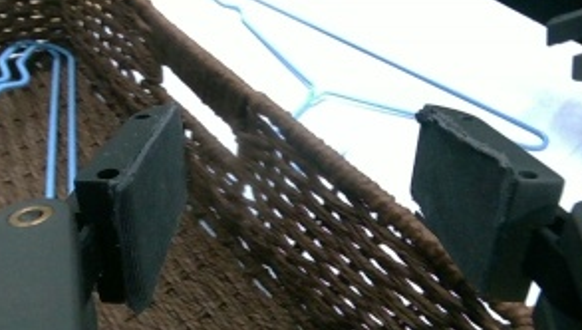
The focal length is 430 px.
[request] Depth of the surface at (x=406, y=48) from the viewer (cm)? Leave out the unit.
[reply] 48.4
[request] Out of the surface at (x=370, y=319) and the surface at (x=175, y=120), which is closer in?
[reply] surface at (x=175, y=120)
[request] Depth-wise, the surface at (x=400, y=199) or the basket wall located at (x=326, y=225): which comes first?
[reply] basket wall located at (x=326, y=225)
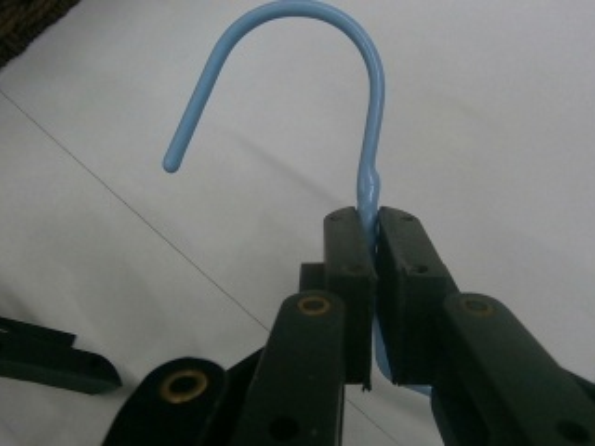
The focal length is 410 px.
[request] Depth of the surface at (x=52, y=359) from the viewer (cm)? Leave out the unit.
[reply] 13.8
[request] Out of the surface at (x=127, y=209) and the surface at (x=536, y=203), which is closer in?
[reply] surface at (x=536, y=203)
